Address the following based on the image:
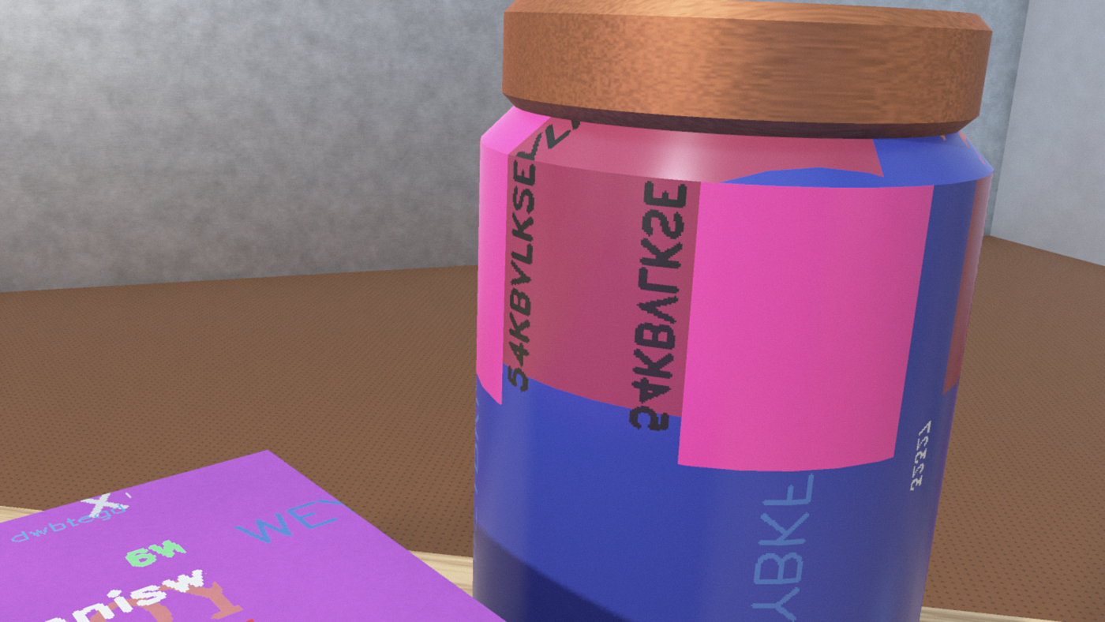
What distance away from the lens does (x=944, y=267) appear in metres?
0.12

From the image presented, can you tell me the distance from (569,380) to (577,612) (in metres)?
0.03

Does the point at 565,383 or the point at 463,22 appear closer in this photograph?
the point at 565,383

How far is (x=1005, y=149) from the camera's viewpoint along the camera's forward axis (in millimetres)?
3753

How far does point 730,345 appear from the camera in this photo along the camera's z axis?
4.59 inches

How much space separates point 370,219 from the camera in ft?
9.48

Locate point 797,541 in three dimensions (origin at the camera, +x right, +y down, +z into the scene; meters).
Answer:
(0.031, 0.029, 0.124)

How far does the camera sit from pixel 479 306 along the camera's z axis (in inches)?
5.75

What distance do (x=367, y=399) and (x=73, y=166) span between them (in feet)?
3.96

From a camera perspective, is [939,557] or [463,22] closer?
[939,557]

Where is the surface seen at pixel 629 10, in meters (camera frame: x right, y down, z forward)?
(0.009, -0.035, 0.114)

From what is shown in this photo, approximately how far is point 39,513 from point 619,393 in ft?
0.24

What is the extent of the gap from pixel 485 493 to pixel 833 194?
0.227 ft

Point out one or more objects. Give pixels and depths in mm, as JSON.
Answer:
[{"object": "jar", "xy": [722, 308], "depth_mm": 115}]

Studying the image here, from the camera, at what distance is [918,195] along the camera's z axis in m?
0.12

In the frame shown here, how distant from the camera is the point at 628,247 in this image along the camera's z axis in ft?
0.38

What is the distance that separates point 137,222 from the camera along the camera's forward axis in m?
2.65

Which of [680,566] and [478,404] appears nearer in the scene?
[680,566]
